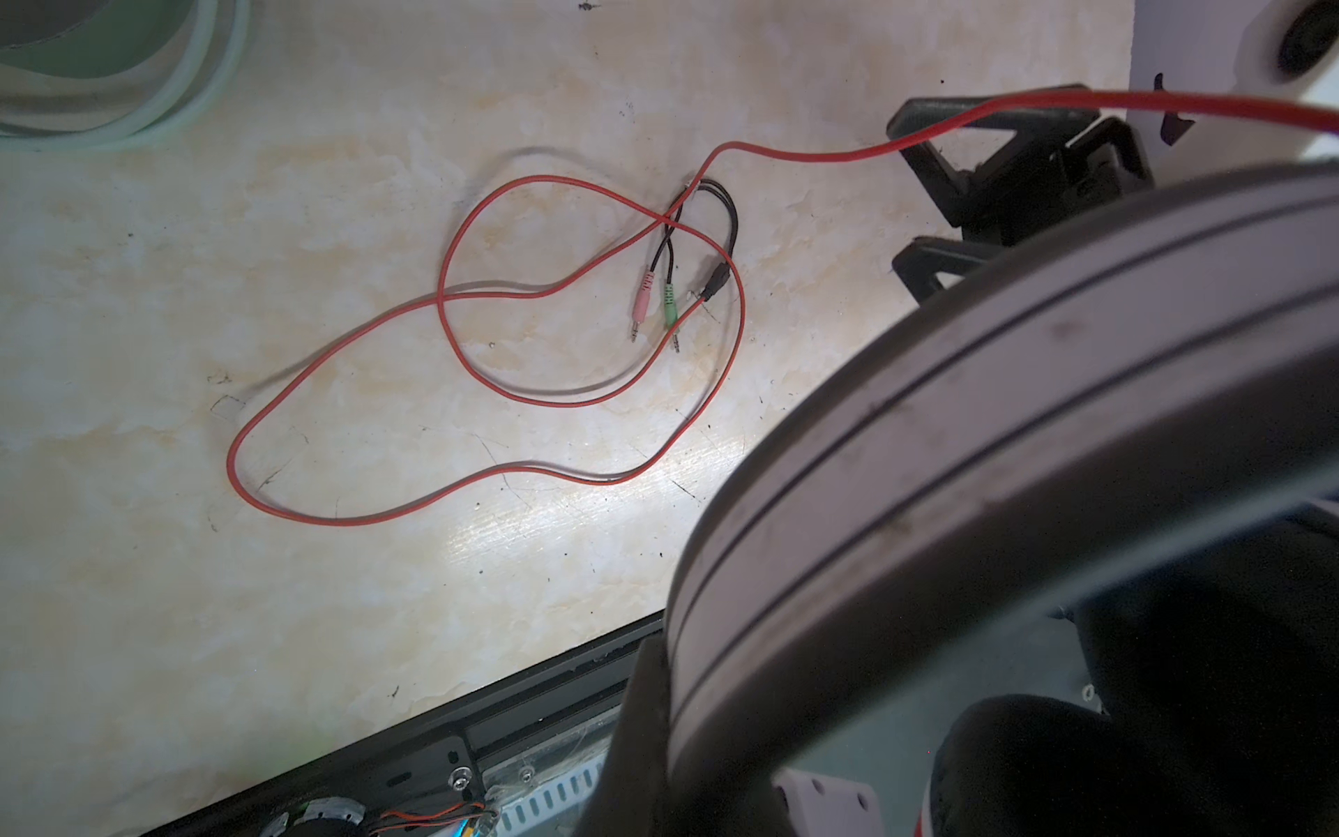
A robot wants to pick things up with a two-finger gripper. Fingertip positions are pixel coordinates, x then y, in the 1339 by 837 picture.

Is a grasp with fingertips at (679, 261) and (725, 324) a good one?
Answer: Yes

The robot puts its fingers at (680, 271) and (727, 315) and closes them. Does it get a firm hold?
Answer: Yes

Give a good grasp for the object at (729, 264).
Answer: [[695, 273], [724, 303]]

